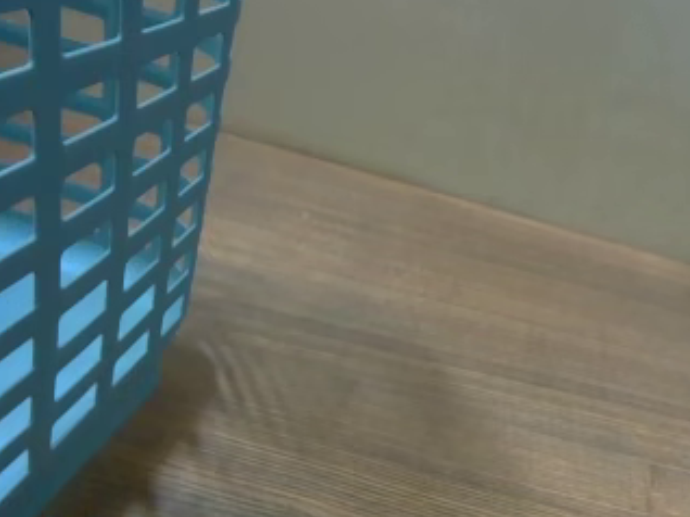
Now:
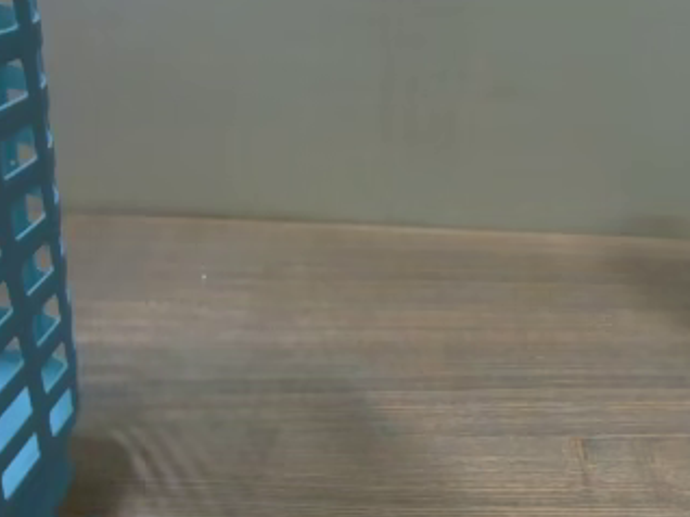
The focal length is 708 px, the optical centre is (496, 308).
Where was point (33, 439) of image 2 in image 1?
[145, 336]
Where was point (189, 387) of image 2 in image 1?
[279, 319]
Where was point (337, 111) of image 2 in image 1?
[468, 84]
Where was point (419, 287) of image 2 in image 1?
[511, 275]
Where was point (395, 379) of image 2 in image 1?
[477, 359]
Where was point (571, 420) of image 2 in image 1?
[642, 443]
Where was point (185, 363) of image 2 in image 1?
[278, 295]
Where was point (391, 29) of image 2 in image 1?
[542, 16]
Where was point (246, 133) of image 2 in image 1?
[375, 85]
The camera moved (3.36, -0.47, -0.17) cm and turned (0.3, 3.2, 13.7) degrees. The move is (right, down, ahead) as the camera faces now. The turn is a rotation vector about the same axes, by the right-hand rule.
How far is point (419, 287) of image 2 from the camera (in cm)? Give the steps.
Match in image 1: (511, 275)
Lens distortion: small
Corrected for the turn = (511, 275) rotated by (-0.3, -3.2, -13.7) degrees = (464, 281)
Shift in x = 464 − 419 = 45 px
Pixels from centre = 464 − 496 = -32 px
Depth = (focal length × move right − pixels from centre × move ahead) / shift = (708 × 3.36 − (-32) × (-0.17)) / 45 = (2378.88 − 5.44) / 45 = 2373.44 / 45 = 52.7 cm
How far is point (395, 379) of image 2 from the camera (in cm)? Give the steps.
Match in image 1: (477, 359)
Lens distortion: small
Corrected for the turn = (477, 359) rotated by (-0.3, -3.2, -13.7) degrees = (451, 371)
Shift in x = 451 − 395 = 56 px
Pixels from centre = 451 − 496 = -45 px
Depth = (focal length × move right − pixels from centre × move ahead) / shift = (708 × 3.36 − (-45) × (-0.17)) / 56 = (2378.88 − 7.65) / 56 = 2371.23 / 56 = 42.3 cm
